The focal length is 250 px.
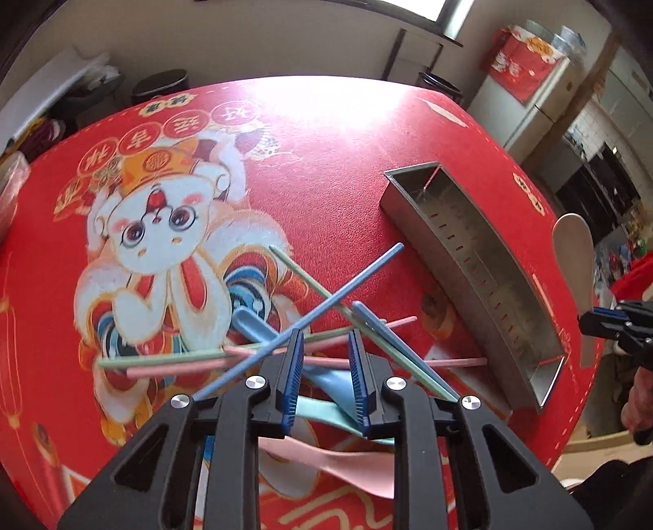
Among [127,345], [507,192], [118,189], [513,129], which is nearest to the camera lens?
[127,345]

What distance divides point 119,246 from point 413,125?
1.536 feet

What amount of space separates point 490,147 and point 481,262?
0.394 m

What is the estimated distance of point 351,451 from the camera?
5.78 inches

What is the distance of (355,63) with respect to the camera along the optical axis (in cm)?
99.7

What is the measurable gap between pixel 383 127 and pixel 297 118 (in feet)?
0.443

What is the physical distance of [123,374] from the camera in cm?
13.3

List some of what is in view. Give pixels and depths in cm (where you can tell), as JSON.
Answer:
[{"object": "tray", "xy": [482, 261], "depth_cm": 25.0}, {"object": "blue chopstick", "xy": [347, 285]}, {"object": "mint green spoon", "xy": [323, 412], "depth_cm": 14.2}, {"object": "blue spoon", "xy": [327, 379], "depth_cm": 15.6}]

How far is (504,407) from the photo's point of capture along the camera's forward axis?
0.179 m

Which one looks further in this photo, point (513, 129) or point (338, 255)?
point (513, 129)

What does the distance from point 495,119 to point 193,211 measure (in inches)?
77.10

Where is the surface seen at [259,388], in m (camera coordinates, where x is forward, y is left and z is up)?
(0.077, 0.022, -0.040)

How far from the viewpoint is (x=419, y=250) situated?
9.17 inches

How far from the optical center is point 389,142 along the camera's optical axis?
323 millimetres

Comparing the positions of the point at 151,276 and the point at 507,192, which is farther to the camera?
the point at 507,192

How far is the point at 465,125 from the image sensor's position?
46.0 cm

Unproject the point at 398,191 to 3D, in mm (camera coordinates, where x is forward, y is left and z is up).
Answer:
(215, -68, 73)

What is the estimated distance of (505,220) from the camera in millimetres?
312
